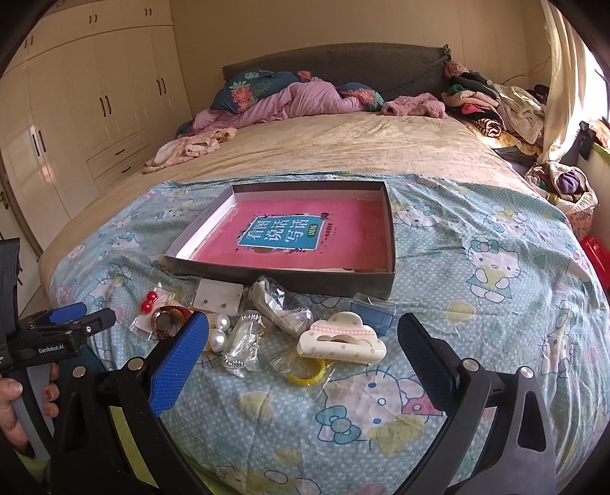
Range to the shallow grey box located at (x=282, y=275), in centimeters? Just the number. 24.4
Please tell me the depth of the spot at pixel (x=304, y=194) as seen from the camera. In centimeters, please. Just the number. 42.7
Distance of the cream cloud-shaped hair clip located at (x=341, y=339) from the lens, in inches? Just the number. 7.3
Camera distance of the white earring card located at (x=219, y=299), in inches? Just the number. 10.3
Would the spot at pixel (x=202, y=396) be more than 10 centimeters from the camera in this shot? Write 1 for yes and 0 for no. 1
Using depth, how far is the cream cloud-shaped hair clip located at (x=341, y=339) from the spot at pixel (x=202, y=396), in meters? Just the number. 0.148
